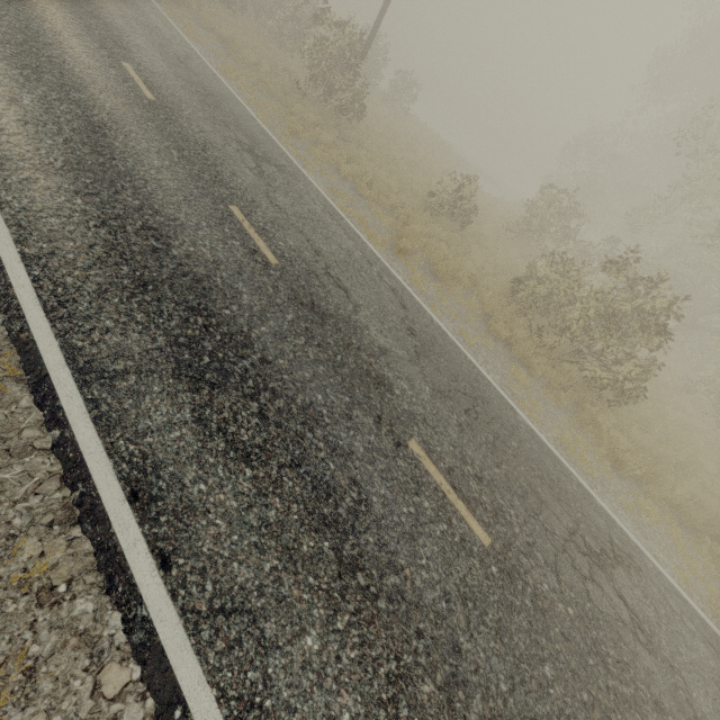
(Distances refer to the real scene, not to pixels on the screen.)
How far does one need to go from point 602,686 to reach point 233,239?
8566 mm

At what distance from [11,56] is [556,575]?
13339mm

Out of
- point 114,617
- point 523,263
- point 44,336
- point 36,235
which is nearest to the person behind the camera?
point 114,617

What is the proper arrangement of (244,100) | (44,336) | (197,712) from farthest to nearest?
(244,100), (44,336), (197,712)

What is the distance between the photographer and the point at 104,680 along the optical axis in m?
2.73

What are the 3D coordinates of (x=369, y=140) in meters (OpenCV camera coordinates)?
(0.47, -10.81, 17.69)

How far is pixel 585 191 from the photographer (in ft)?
87.7

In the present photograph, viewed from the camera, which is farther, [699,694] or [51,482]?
[699,694]

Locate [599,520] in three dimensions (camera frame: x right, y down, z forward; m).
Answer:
(4.54, 3.05, 6.84)

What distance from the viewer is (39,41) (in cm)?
783

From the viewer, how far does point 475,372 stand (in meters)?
8.12

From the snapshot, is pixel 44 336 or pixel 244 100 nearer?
pixel 44 336

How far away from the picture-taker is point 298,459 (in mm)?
4461

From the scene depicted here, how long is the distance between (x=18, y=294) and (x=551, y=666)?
7.68 metres

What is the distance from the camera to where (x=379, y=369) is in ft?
20.8

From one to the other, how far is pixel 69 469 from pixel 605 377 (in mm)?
11083

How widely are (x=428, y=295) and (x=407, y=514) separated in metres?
6.60

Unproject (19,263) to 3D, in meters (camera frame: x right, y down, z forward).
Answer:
(-4.15, -1.17, 4.39)

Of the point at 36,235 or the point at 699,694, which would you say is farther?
the point at 699,694

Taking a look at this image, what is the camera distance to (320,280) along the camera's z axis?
23.7 ft

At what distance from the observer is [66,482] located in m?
3.37

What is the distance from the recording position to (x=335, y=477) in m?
4.54

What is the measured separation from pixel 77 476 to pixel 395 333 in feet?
18.0
